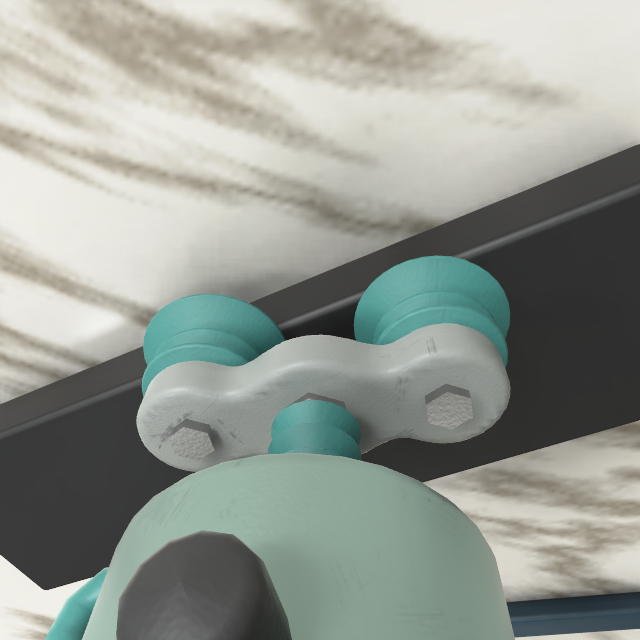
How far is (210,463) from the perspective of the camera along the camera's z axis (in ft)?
0.385

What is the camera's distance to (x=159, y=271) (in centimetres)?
14.3

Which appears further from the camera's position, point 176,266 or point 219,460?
point 176,266

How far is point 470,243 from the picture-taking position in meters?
0.119

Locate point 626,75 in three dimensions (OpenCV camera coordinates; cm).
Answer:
(5.9, -4.7, 11.5)

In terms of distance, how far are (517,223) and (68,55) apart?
0.310ft

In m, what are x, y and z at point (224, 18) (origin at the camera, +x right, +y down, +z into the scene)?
(-0.018, -0.057, 0.112)

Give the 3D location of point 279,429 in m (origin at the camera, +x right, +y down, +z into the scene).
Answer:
(-0.007, 0.019, 0.104)

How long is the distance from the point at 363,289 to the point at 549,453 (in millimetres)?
86

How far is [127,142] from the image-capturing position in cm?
12.6

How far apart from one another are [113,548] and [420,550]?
141 mm

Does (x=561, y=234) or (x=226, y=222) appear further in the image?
(x=226, y=222)

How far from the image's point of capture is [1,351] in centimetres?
15.8

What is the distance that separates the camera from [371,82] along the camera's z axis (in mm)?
117

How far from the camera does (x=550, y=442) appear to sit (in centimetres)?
14.4

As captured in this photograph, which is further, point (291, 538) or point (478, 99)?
point (478, 99)

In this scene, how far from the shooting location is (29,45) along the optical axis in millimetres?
116

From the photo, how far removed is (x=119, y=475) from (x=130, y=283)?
0.052 m

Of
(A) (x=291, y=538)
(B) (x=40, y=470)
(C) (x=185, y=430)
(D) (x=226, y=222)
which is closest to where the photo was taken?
(A) (x=291, y=538)

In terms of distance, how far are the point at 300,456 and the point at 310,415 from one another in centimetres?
3.4

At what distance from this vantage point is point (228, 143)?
12.5 centimetres

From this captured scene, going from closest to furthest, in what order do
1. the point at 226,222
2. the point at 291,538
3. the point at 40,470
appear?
1. the point at 291,538
2. the point at 226,222
3. the point at 40,470

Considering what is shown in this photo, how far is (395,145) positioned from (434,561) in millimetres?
88
